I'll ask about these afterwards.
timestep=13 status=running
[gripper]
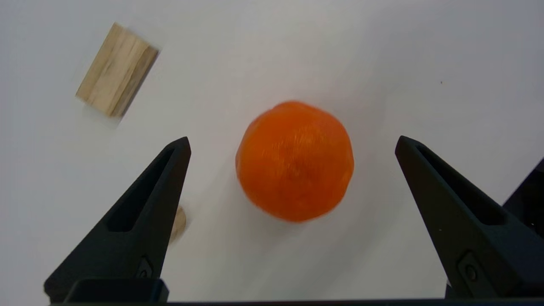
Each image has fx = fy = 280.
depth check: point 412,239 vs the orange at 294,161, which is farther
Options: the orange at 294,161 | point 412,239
point 412,239
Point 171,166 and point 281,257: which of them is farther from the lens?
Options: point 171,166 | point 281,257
point 281,257
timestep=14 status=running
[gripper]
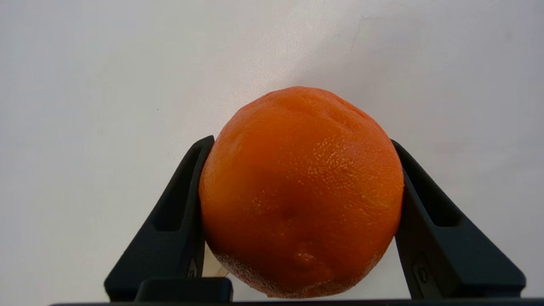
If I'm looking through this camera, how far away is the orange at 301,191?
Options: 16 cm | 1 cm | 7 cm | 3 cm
7 cm
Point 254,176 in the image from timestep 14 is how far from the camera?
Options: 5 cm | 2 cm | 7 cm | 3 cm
7 cm
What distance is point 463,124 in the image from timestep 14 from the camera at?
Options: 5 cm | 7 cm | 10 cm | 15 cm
15 cm
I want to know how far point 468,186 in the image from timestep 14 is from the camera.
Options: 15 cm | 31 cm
15 cm
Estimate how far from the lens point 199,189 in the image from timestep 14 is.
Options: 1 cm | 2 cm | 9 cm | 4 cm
9 cm
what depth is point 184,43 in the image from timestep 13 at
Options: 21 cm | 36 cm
21 cm
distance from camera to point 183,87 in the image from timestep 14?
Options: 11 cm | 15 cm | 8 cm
15 cm
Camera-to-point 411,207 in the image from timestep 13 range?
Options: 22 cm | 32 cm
22 cm
